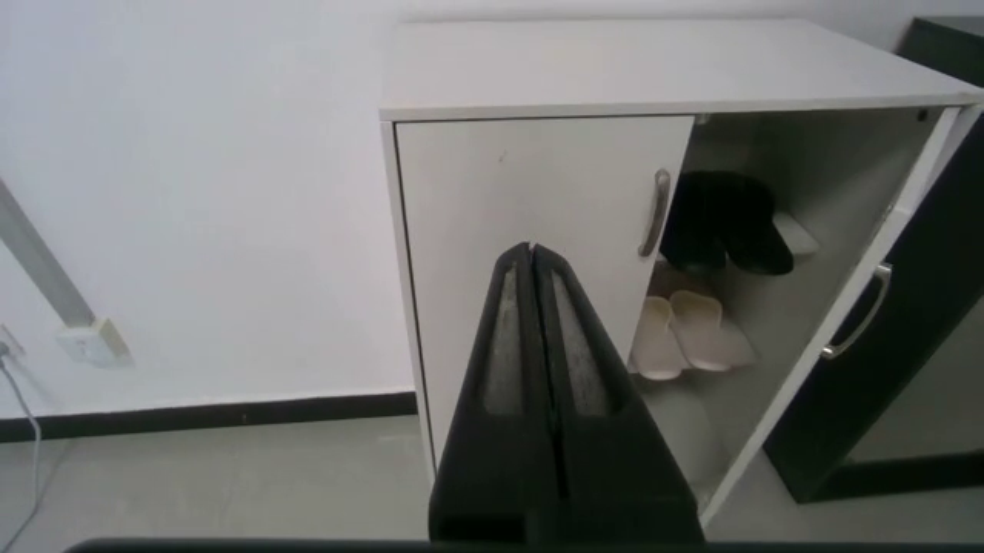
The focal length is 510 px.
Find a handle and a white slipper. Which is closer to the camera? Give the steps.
Handle: at (661, 201), depth ≈ 48.1 cm
White slipper: at (715, 346), depth ≈ 80.2 cm
Comparison: 48.1 < 80.2
Closer to the camera: handle
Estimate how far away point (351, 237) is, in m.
0.818
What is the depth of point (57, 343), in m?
0.907
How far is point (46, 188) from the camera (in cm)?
73.1
